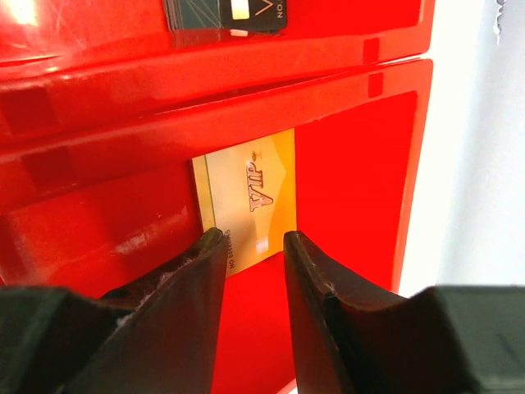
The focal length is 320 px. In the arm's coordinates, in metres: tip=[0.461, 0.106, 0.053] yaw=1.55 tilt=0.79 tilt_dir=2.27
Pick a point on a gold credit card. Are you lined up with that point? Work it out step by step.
Gold credit card: at (244, 180)
Going straight down, the gripper lands at: (230, 218)
Offset right in the image ≈ 0.010 m
Offset up in the image ≈ 0.019 m
Image right, in the arm's axes = (cos(yaw), sin(yaw)) = (cos(1.55), sin(1.55)) = (0.021, 1.000)
Image up, in the arm's axes = (-sin(yaw), cos(yaw)) = (-1.000, 0.021)
Move = offset right × image right + offset up × image up = 0.010 × (0.021, 1.000) + 0.019 × (-1.000, 0.021) = (-0.019, 0.010) m
Goal = tip + move = (0.461, 0.106) + (-0.019, 0.010) = (0.442, 0.116) m
Distance to move = √((-0.019)² + 0.010²) = 0.021 m
Lined up (within 0.02 m)? 0.021 ≥ 0.02, so no
